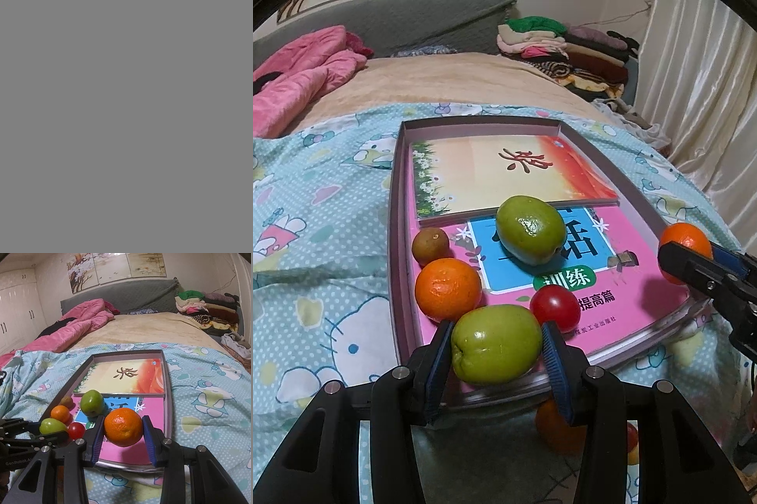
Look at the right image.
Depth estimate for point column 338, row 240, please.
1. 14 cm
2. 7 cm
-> 1
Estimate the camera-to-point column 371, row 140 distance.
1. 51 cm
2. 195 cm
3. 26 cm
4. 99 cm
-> 3
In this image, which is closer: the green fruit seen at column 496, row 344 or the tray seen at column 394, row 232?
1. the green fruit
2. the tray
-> 1
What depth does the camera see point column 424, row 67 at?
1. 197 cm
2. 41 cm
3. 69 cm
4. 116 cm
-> 3
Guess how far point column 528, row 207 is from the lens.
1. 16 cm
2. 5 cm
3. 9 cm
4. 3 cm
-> 1
